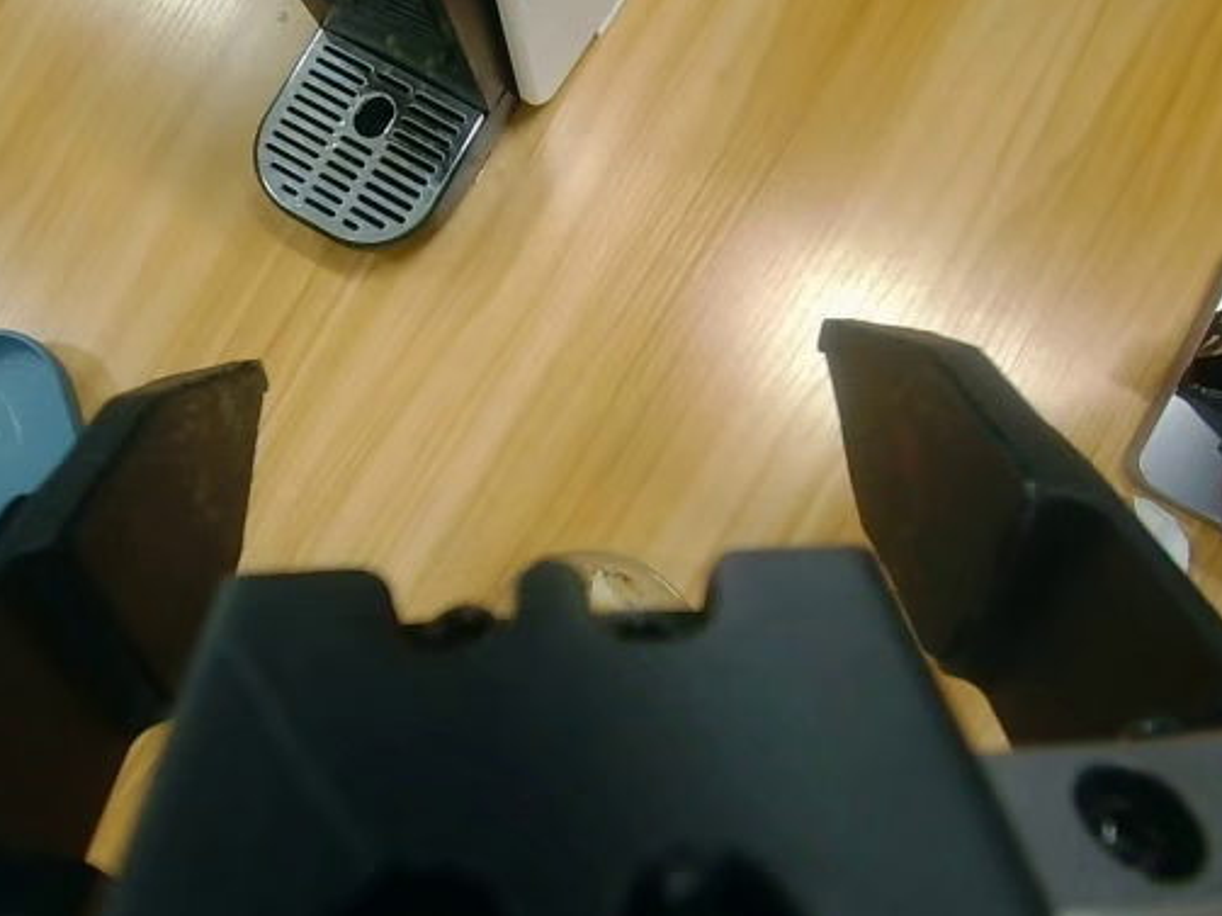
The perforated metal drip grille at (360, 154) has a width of 0.08 meters.
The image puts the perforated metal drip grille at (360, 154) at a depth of 0.29 meters.
